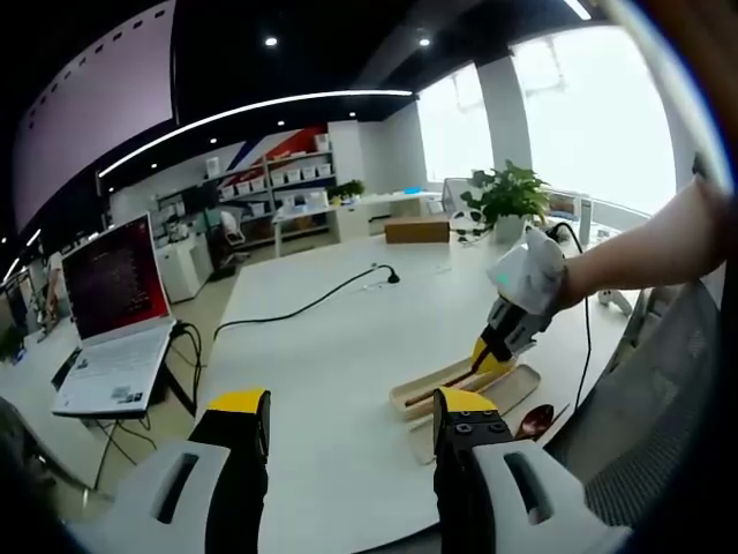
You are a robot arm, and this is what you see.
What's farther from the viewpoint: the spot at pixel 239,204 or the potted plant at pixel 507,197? The spot at pixel 239,204 sits farther back.
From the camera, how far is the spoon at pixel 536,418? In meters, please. It's roughly 0.240 m from the lens.
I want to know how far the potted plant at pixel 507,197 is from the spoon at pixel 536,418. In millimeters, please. About 929 mm, straight-line.
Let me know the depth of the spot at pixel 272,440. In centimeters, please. 28.6 cm, roughly.
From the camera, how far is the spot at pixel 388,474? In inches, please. Somewhere near 8.9 in.
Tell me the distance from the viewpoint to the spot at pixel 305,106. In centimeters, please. About 415.0 cm.
